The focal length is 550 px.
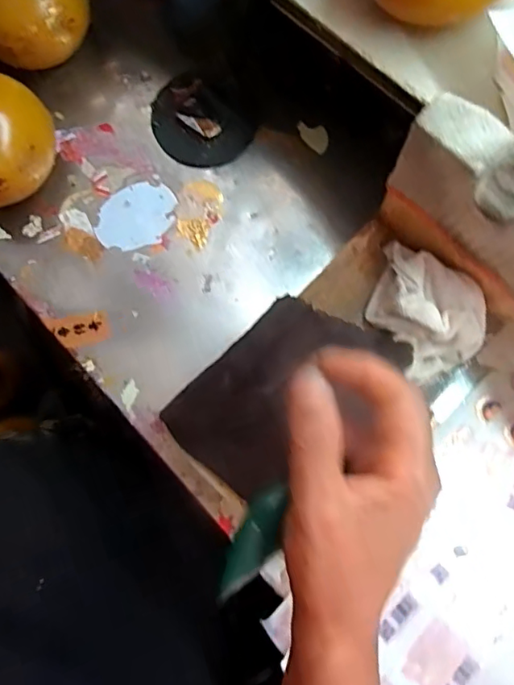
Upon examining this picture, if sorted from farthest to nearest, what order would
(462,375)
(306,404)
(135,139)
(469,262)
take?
(135,139), (462,375), (469,262), (306,404)

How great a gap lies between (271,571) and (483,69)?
0.354 meters

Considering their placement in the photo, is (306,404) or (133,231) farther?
(133,231)

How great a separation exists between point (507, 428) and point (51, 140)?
1.403 feet

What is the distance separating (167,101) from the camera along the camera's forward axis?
0.483 metres

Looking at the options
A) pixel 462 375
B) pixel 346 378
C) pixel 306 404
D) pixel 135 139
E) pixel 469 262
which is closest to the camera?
pixel 306 404

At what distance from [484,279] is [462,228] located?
44mm

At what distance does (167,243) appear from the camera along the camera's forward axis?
457 millimetres

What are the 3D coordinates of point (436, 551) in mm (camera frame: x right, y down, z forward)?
(128, 149, 393)

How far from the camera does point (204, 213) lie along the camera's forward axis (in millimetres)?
461

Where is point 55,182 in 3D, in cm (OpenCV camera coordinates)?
(-17.0, -13.5, 46.3)

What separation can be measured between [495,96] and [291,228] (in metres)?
0.179

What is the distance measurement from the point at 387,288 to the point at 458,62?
14.9cm

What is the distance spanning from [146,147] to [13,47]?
131 millimetres

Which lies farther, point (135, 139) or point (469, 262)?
point (135, 139)

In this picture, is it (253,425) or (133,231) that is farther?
(133,231)

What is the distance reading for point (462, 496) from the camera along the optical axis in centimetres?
40.4

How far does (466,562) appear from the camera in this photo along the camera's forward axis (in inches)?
15.40

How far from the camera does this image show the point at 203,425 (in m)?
0.370

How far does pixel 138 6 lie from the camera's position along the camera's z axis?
509mm

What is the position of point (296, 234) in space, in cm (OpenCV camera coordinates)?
(3.3, -9.0, 45.8)

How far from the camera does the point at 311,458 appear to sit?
0.755ft

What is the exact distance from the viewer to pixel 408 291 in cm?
37.6
